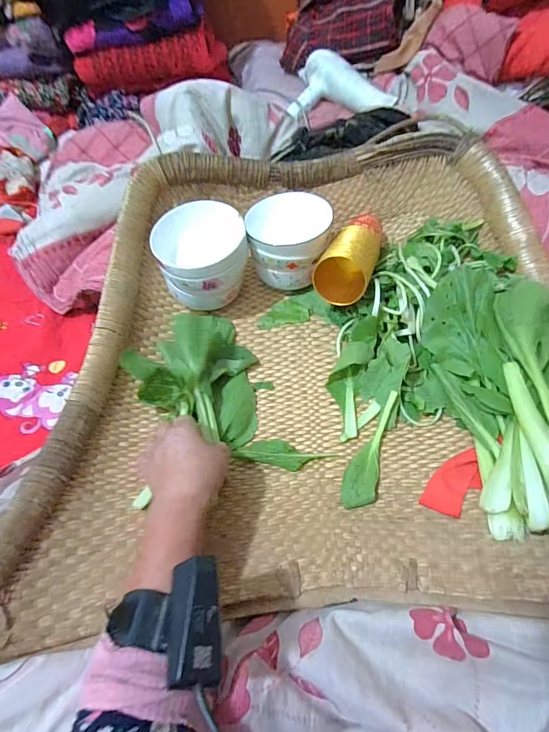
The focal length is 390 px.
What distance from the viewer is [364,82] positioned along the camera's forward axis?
0.913 meters

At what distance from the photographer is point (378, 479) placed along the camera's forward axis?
439mm

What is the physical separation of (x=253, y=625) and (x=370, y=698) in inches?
4.02

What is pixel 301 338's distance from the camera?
583mm

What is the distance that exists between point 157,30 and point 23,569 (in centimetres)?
108.2

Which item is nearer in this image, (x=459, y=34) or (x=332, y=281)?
(x=332, y=281)

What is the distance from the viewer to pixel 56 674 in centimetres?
29.0

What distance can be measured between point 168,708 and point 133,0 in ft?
3.926

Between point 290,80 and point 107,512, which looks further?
point 290,80

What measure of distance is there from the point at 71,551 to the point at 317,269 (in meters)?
0.427

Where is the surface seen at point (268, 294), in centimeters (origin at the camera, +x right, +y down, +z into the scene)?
(-1.0, -11.8, 65.4)

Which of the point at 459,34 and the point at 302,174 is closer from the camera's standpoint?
the point at 302,174

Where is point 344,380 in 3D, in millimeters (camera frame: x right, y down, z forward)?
(93, 19, 524)

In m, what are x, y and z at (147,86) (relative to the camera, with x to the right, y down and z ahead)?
(-0.310, -0.680, 0.961)

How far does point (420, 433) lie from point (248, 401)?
217 mm

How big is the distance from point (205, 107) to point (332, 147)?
24.5 centimetres

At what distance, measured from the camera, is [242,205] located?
670 millimetres

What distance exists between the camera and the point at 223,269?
541 mm

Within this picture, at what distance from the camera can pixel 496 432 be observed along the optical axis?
43.7 centimetres

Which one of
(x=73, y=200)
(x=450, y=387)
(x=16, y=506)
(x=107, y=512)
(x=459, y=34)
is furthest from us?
(x=459, y=34)

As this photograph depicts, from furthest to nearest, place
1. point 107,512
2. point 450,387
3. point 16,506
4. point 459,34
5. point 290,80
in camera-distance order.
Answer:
1. point 290,80
2. point 459,34
3. point 450,387
4. point 107,512
5. point 16,506

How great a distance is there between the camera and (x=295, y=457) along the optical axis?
0.459 meters

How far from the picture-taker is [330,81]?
0.935 meters
